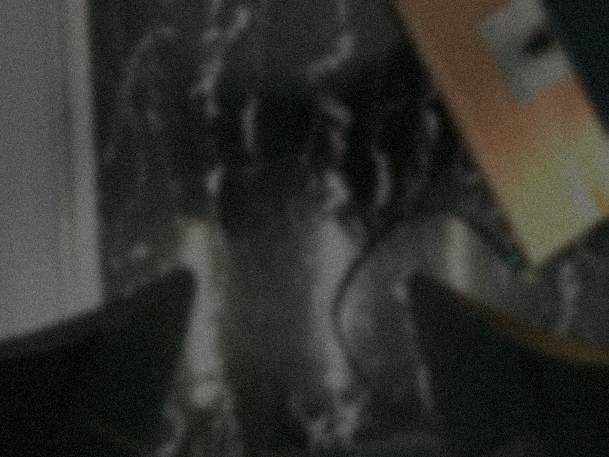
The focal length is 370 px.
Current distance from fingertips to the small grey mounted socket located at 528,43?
37.8 cm
